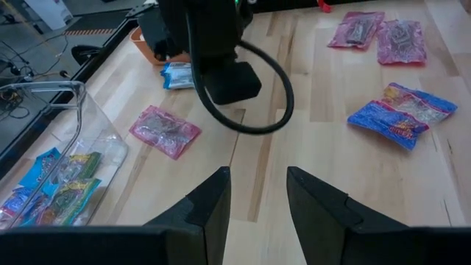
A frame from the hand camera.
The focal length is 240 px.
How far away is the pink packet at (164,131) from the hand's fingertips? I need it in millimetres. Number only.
265
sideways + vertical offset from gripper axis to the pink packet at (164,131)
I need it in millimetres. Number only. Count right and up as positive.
[-117, -59]
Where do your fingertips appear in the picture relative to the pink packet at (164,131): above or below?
below
